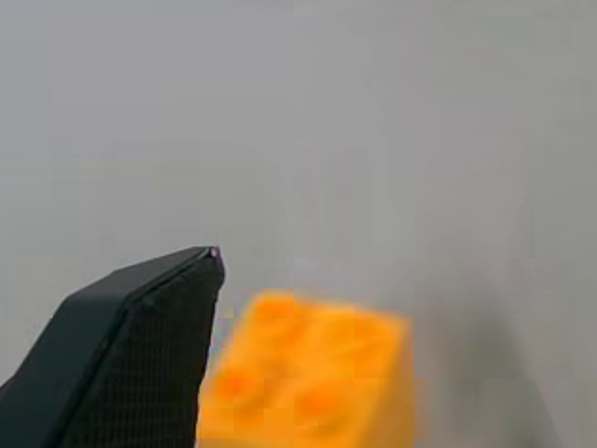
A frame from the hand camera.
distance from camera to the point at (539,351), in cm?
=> Approximately 17.3 cm
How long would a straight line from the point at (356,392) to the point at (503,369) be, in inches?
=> Approximately 2.0 in
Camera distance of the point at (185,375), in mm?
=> Approximately 90 mm
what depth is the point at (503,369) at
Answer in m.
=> Approximately 0.171 m
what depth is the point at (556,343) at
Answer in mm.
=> Approximately 173 mm
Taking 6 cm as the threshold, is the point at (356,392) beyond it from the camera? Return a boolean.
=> True
